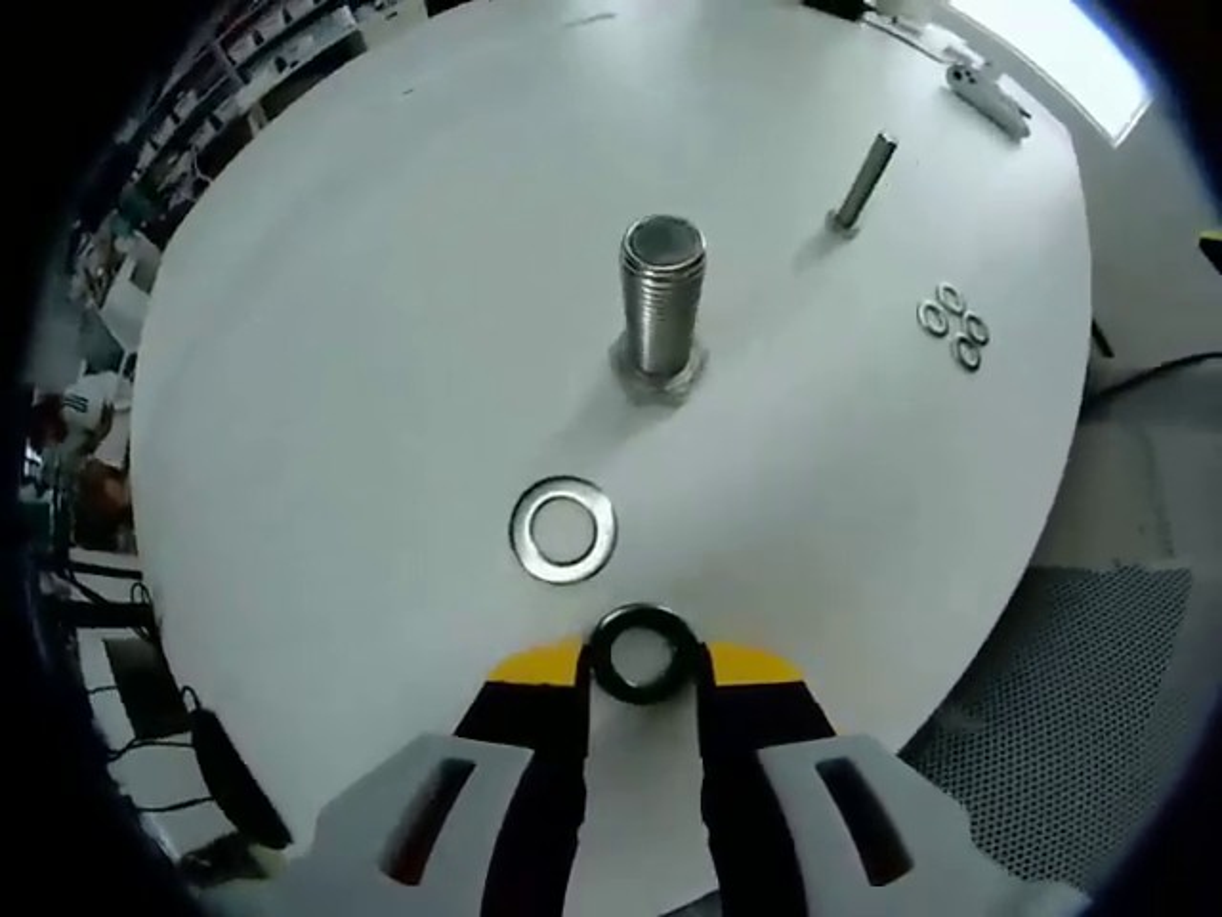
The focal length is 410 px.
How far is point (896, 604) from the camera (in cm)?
12.4
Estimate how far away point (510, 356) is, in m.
0.15
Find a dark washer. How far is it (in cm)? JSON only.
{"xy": [642, 616], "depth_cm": 12.4}
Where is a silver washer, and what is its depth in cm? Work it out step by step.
Pixel: (520, 532)
Opposite edges: (508, 531), (617, 531)
Apparent size = 617 − 508 = 109 px
Physical size ≈ 3.8 cm
Depth = focal length × physical size ÷ apparent size = 410 × 3.8 ÷ 109 = 14.3 cm
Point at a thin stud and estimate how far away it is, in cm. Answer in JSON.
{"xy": [865, 182], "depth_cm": 11.9}
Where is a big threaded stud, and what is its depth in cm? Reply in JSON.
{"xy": [663, 291], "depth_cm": 8.1}
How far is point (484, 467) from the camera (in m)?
0.14
